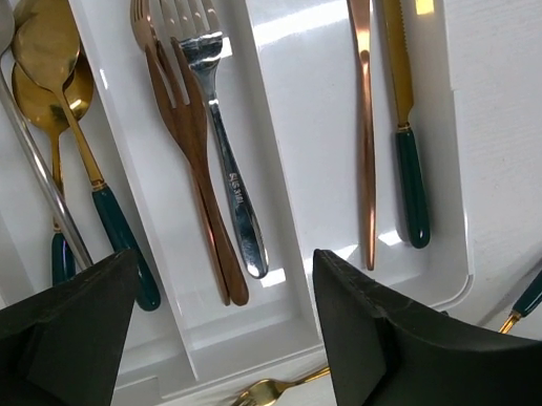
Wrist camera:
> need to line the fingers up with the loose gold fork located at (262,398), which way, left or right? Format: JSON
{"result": "right"}
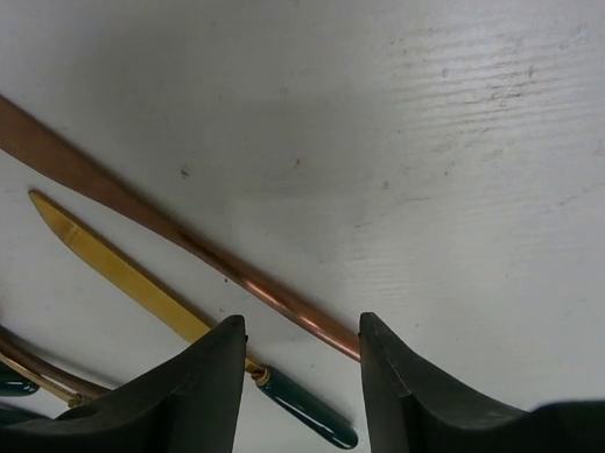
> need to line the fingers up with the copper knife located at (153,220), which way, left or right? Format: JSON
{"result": "left"}
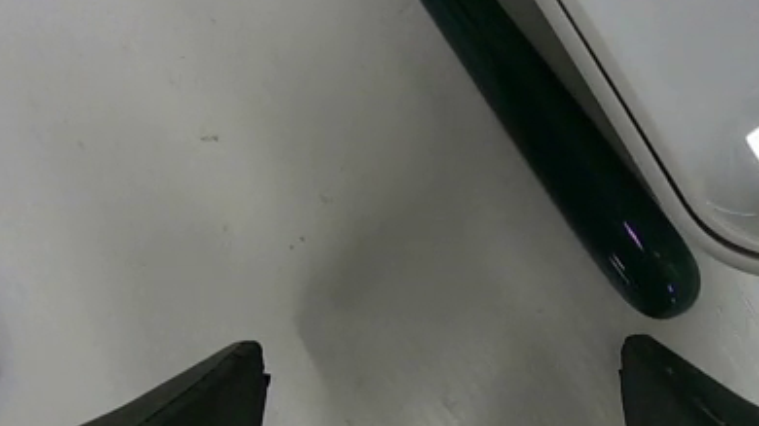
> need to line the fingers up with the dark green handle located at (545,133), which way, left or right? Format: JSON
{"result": "right"}
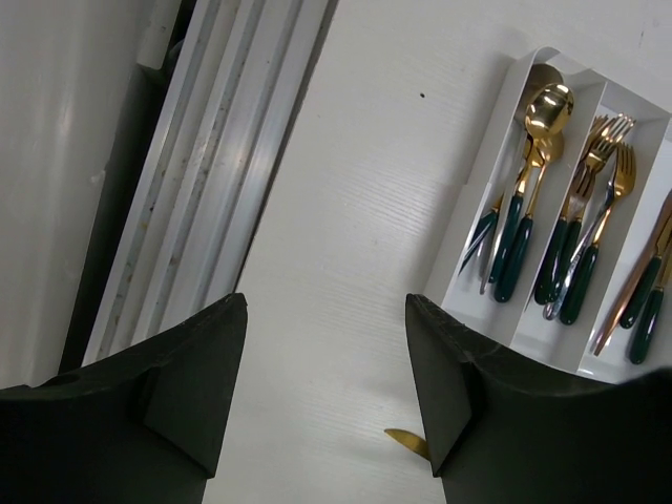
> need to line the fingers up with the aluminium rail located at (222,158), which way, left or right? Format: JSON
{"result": "left"}
